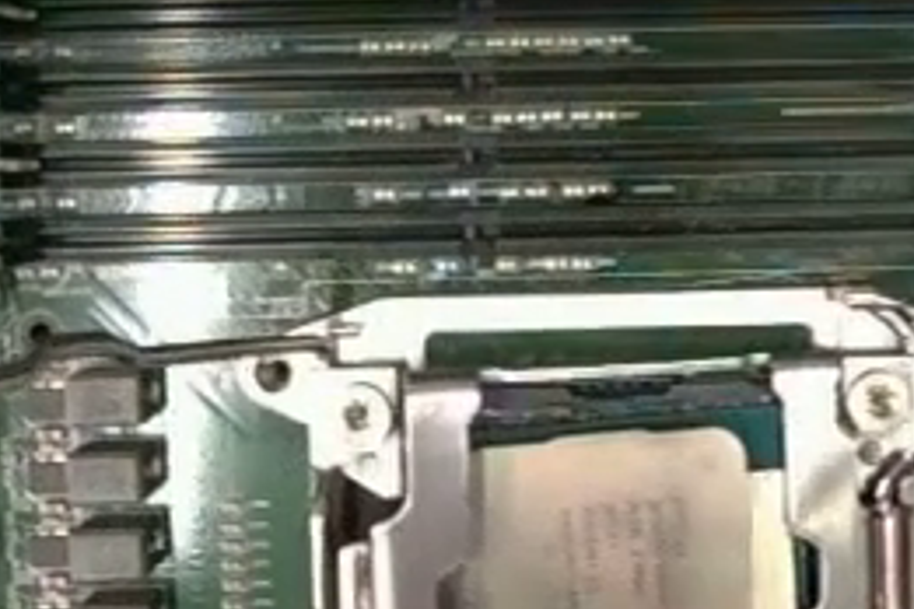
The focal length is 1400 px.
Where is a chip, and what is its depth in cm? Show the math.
Location: (621, 523)
Endpoints: (478, 600), (754, 587)
Size in pixels = √((754 − 478)² + (600 − 587)²) = 276 px
Physical size ≈ 3.7 cm
Distance = focal length × physical size ÷ size in pixels = 1400 × 3.7 ÷ 276 = 18.8 cm
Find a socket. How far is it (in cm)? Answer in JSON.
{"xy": [393, 533], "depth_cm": 18.0}
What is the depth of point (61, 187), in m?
0.187
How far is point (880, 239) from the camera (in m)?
0.192
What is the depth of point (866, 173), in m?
0.191
